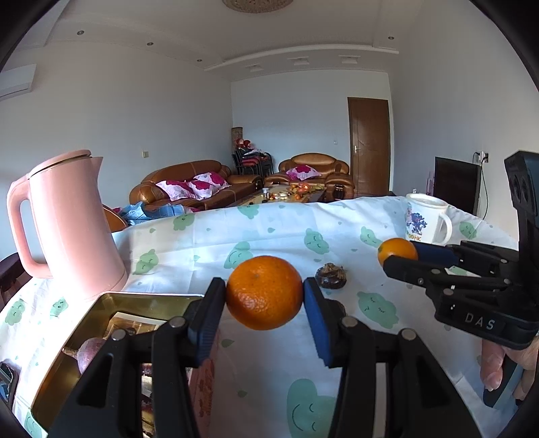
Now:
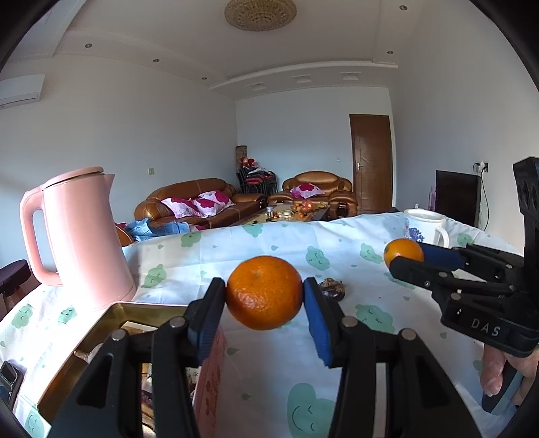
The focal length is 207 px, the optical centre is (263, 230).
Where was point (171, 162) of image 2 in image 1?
[166, 145]
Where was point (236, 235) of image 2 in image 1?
[231, 216]
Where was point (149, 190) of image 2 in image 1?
[143, 173]
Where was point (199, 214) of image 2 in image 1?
[194, 196]
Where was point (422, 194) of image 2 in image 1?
[420, 179]
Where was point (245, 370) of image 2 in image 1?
[241, 364]
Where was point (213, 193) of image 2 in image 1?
[208, 174]
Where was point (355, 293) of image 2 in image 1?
[356, 279]
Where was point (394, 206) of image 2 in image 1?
[391, 190]
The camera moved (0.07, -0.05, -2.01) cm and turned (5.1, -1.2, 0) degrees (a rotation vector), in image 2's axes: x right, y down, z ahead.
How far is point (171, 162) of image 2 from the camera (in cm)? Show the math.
In image 1: (166, 145)
Lens distortion: too large to triangulate
Depth ≈ 288.7 cm
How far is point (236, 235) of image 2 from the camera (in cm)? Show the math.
In image 1: (231, 216)
Lens distortion: small
Without the rotation = (231, 216) rotated by (-5.1, 1.2, 0) degrees = (235, 234)
Parallax in x = 235 − 236 = -1 px, too small to triangulate
Depth ≈ 42.2 cm
